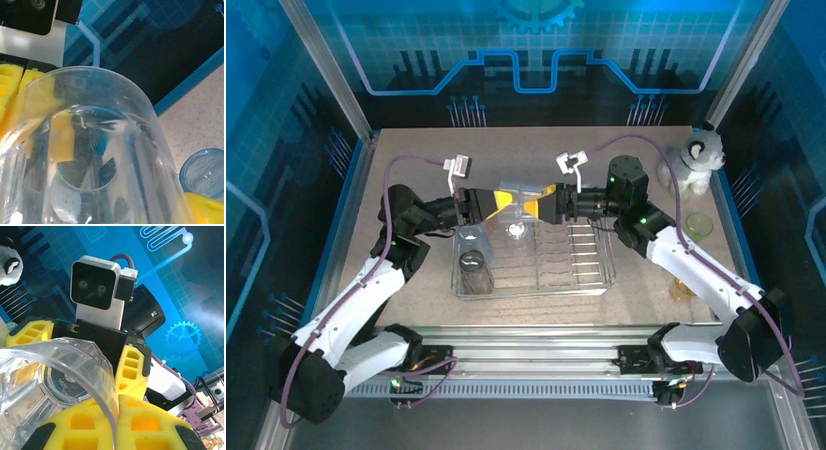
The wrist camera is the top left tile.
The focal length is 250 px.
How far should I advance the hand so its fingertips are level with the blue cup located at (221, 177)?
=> 5.4 in.
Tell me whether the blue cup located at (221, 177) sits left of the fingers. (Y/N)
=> N.
